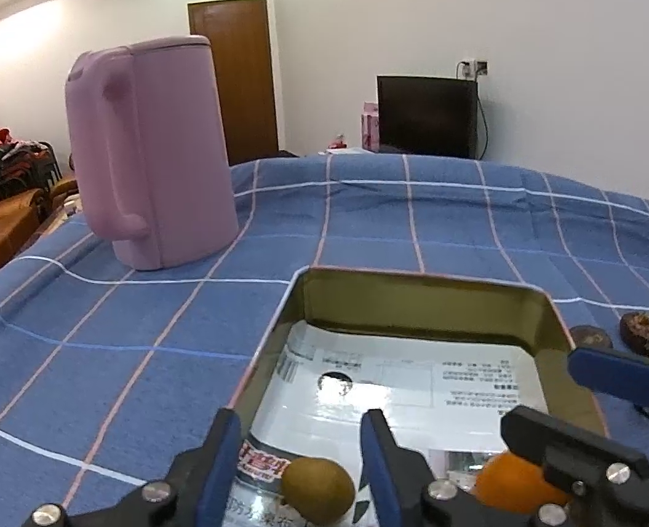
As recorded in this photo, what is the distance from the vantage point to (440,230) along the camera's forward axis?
37.8cm

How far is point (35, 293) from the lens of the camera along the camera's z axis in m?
0.270

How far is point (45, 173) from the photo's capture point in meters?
2.937

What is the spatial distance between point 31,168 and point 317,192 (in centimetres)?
374.1

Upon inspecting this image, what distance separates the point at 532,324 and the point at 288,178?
12.64 inches

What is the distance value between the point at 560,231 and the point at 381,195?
21.4 cm

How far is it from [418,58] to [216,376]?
218.9cm

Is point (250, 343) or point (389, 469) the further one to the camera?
point (250, 343)

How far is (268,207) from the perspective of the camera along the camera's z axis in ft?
1.413

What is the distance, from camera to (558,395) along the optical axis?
0.158 meters

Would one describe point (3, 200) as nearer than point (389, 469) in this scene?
No

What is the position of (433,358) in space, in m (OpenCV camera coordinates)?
(0.065, 0.055, 0.211)

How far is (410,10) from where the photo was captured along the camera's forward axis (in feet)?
5.893

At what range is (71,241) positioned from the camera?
0.349 metres

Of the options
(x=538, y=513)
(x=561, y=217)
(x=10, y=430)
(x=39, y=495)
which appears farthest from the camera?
(x=561, y=217)

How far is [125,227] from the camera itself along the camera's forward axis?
281 millimetres

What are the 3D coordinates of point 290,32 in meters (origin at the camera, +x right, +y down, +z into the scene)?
(-0.305, -2.489, 3.467)

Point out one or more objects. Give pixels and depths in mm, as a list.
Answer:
- brown-green fruit (318, 490): 117 mm
- printed paper (408, 378): 198 mm
- tin (423, 281): 209 mm
